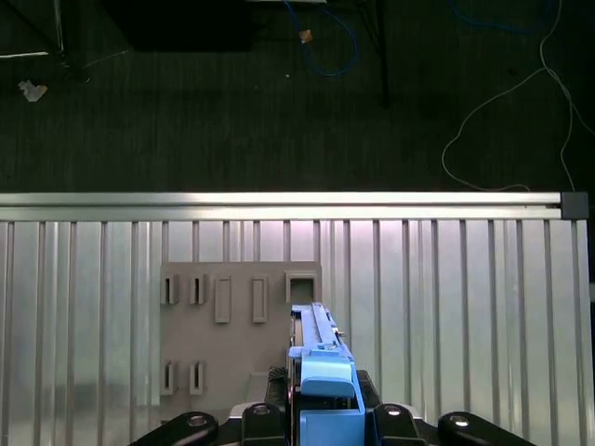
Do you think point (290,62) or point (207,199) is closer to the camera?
Point (207,199)

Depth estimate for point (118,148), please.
1.29 m

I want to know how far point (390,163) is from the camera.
1.33 m

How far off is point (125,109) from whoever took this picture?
1.30 m

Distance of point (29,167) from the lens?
1.27 m

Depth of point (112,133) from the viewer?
1.29 m

